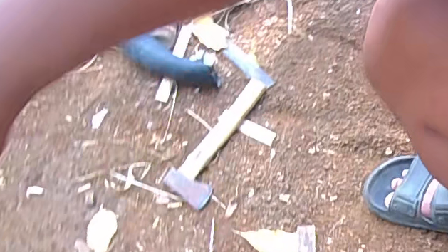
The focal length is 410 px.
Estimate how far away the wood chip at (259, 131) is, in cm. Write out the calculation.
Opposite edges: (241, 124), (274, 140)
Physical size ≈ 7.1 cm
Size in pixels = √((274 - 241)² + (140 - 124)²) = 37 px
Distance from the camera = focal length × physical size / size in pixels = 410 × 7.1 / 37 = 78.7 cm
